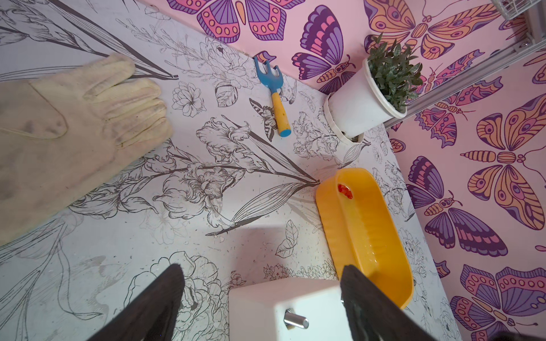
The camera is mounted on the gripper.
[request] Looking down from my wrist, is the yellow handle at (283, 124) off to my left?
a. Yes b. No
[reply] b
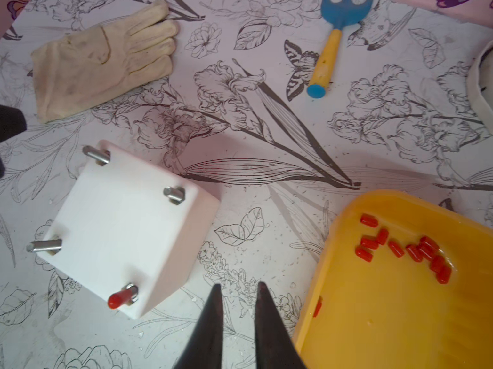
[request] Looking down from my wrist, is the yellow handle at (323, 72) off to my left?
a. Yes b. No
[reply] b
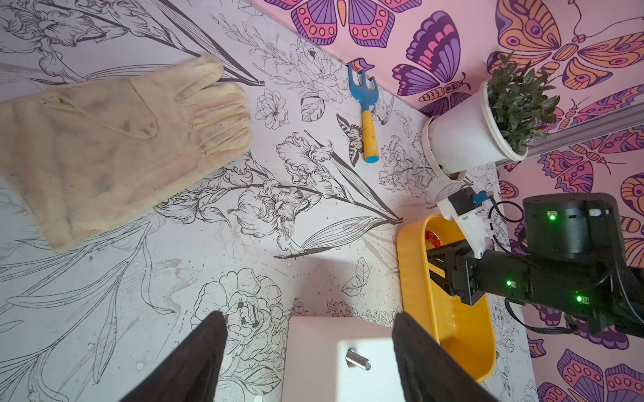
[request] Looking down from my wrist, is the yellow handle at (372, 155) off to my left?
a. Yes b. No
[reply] b
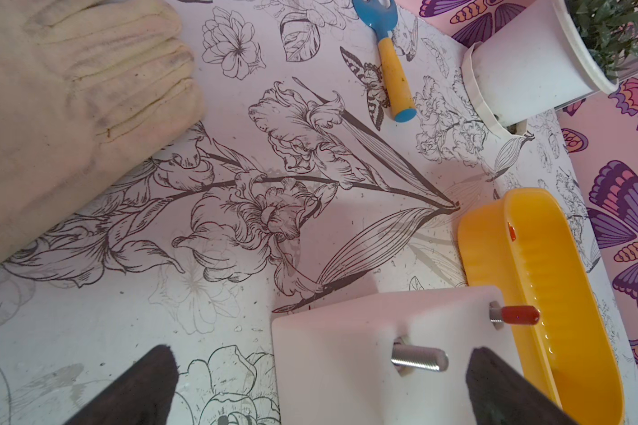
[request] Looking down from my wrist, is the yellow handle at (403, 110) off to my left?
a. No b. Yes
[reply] a
